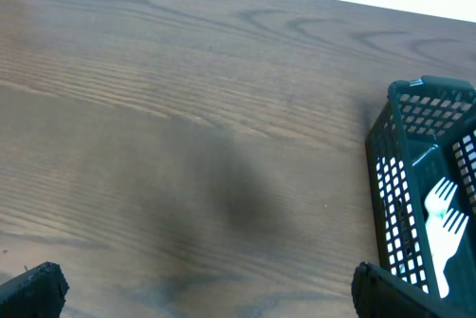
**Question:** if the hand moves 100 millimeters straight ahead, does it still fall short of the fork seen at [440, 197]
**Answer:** Yes.

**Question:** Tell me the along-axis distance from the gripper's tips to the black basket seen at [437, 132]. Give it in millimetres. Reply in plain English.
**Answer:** Estimated 299 millimeters.

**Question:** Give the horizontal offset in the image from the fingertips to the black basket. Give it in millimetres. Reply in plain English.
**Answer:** 295 millimeters to the right to line up with the black basket.

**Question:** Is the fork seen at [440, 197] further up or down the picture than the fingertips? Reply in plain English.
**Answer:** In the picture, the fork seen at [440, 197] appears further up.

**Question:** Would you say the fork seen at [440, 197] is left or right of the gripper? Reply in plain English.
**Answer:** Right.

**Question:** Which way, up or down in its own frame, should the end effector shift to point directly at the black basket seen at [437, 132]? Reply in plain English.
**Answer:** To aim directly at the black basket seen at [437, 132], the end effector must shift, in its own frame, down.

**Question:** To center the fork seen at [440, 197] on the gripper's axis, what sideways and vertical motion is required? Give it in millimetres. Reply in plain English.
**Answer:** To line the gripper up with the fork seen at [440, 197] in its own frame, it should move 276 millimeters to the right and 113 millimeters down.

